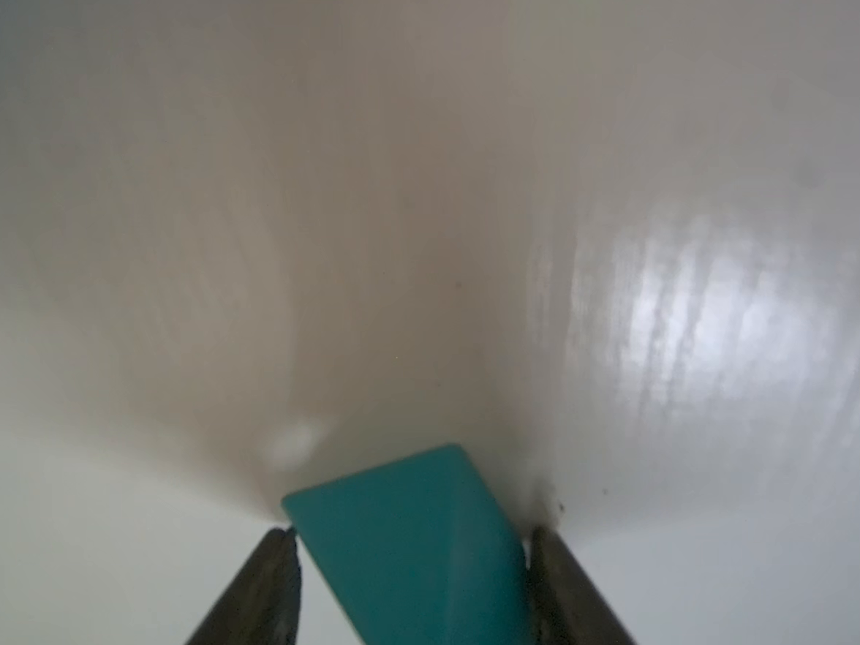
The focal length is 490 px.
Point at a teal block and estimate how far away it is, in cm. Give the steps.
Position in the image: (407, 532)
Edge pixels: (360, 637), (520, 540)
Apparent size = √((520 − 360)² + (637 − 540)²) = 187 px
Actual size ≈ 3.2 cm
Distance = focal length × actual size ÷ apparent size = 490 × 3.2 ÷ 187 = 8.4 cm
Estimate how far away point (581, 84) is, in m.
0.06
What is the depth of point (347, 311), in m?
0.07
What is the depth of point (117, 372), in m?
0.09
